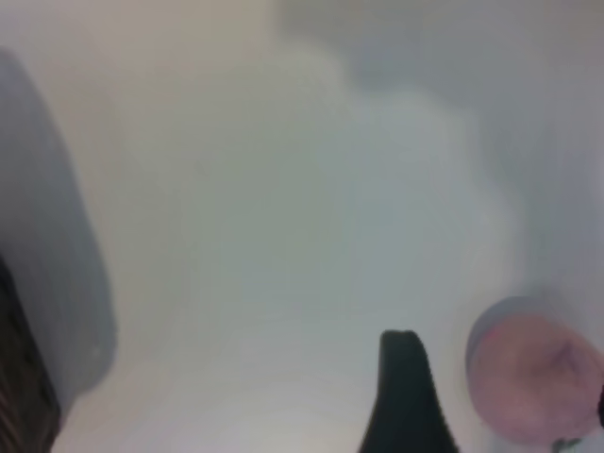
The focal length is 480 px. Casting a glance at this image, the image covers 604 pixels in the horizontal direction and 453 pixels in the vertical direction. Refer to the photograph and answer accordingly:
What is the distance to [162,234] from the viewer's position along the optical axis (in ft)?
1.021

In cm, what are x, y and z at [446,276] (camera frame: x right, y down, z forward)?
(9.0, 3.8, 30.9)

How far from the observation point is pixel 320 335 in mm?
309

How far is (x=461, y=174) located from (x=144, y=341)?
0.748 ft

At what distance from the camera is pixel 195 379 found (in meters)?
0.307

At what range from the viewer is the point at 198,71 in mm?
313

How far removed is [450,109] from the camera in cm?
31.4

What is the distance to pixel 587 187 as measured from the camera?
308mm

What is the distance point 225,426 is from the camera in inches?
11.99

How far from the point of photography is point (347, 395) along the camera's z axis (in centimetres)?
30.6

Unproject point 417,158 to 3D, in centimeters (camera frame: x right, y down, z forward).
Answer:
(7.3, -3.8, 31.3)

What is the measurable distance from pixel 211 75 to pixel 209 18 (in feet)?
0.115

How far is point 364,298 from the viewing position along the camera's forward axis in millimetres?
310

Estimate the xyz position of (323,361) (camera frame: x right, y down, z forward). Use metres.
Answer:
(0.012, 0.093, 0.308)

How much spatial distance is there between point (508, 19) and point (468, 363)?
8.65 inches

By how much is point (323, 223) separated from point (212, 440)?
152mm

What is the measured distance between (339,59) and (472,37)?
86 millimetres

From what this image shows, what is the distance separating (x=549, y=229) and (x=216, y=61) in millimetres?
237
